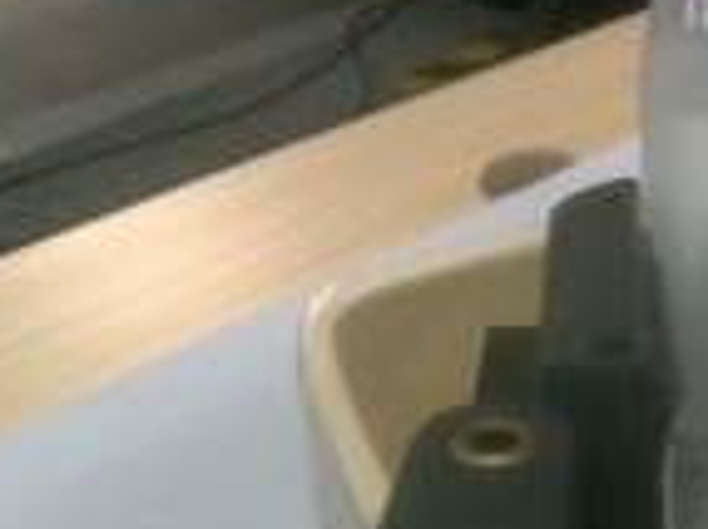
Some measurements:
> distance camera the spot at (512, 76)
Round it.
51 cm.
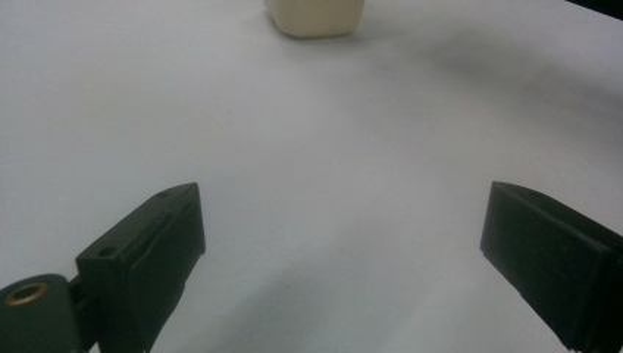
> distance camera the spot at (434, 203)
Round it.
18 cm.
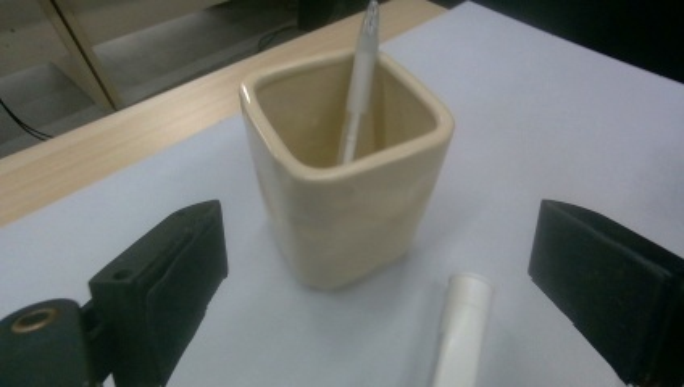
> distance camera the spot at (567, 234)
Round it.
8 cm.
